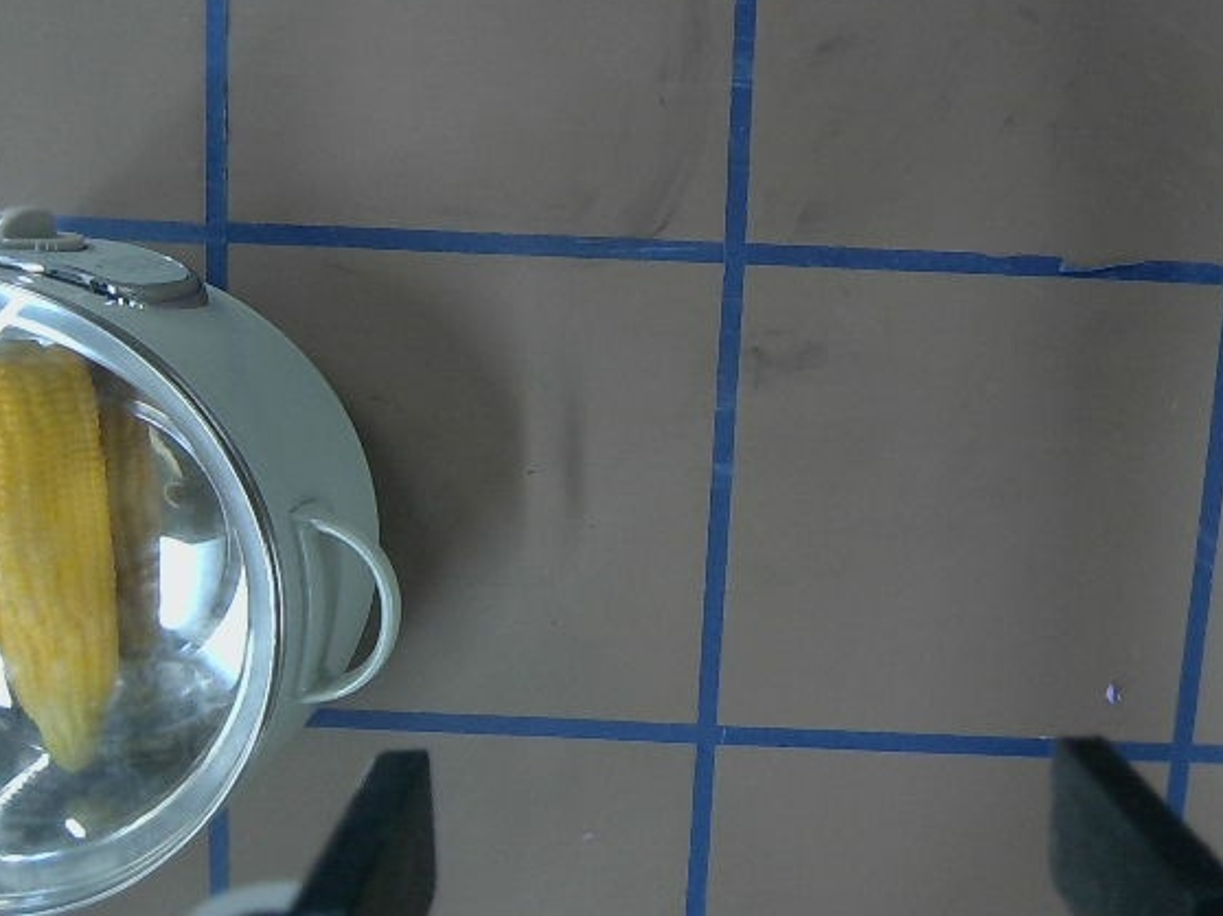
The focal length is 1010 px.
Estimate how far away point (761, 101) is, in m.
0.464
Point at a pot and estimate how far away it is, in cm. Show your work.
Pixel: (130, 669)
Endpoints: (175, 261), (175, 851)
Apparent size = 851 − 261 = 590 px
Real size ≈ 22.4 cm
Depth = focal length × real size ÷ apparent size = 1010 × 22.4 ÷ 590 = 38.3 cm
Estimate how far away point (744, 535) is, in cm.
48.9
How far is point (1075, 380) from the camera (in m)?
0.479
